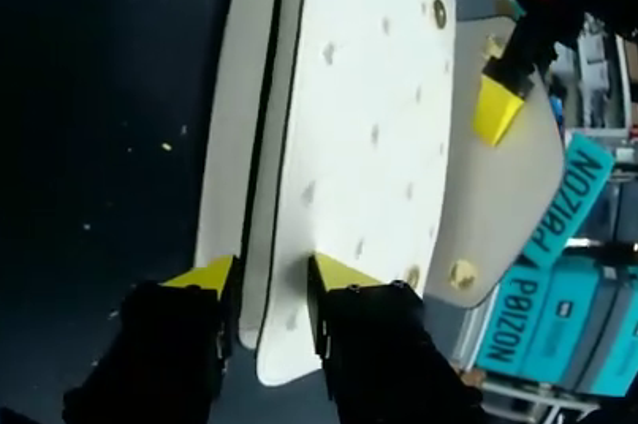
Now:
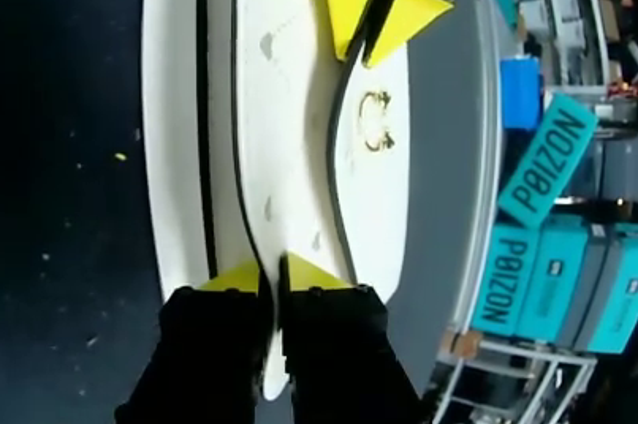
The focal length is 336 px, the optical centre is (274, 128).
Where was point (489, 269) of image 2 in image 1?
[499, 308]
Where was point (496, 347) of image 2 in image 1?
[499, 389]
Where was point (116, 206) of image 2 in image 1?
[158, 191]
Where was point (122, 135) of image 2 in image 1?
[175, 127]
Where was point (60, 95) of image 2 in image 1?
[121, 86]
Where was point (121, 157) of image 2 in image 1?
[166, 147]
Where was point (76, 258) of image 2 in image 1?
[115, 234]
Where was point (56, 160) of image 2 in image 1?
[110, 142]
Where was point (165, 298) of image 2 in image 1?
hidden
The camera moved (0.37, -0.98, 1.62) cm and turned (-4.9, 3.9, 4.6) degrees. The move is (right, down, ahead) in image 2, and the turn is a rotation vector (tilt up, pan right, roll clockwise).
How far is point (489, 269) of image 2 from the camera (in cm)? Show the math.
Same point in image 1: (499, 308)
Lens distortion: too large to triangulate
Depth ≈ 76.6 cm
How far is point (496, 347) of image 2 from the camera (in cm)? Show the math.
Same point in image 1: (499, 389)
Lens distortion: too large to triangulate
Depth ≈ 177.4 cm
